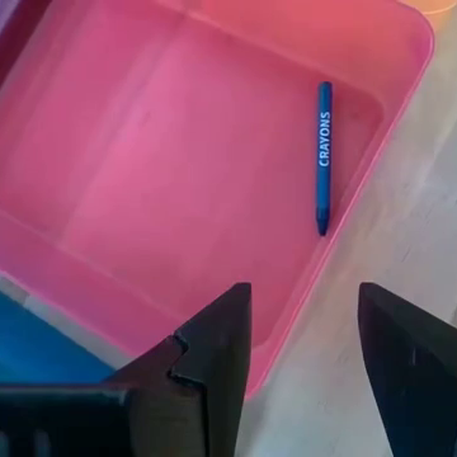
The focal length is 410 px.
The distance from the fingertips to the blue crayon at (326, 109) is 15.1 cm.
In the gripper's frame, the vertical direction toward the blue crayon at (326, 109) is up.
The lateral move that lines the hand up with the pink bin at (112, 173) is 11.1 cm left.
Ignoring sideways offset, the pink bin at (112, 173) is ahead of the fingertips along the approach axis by 15.4 cm.
